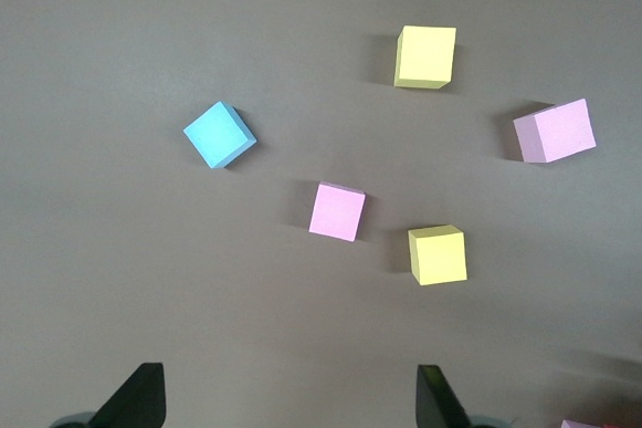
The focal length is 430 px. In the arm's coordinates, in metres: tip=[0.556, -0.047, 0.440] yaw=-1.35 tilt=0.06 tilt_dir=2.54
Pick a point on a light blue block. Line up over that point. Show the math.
Light blue block: at (220, 133)
Going straight down, the gripper lands at: (323, 235)
Error right in the image ≈ -0.125 m
Error up in the image ≈ 0.132 m
Image right, in the arm's axes = (cos(yaw), sin(yaw)) = (cos(-1.35), sin(-1.35)) = (0.219, -0.976)
Image up, in the arm's axes = (-sin(yaw), cos(yaw)) = (0.976, 0.219)
Move = error right × image right + error up × image up = -0.125 × (0.219, -0.976) + 0.132 × (0.976, 0.219) = (0.101, 0.151) m
Goal = tip + move = (0.556, -0.047) + (0.101, 0.151) = (0.657, 0.104) m
Distance to move = √(0.101² + 0.151²) = 0.182 m
Lined up already (within 0.02 m)? 0.182 ≥ 0.02, so no
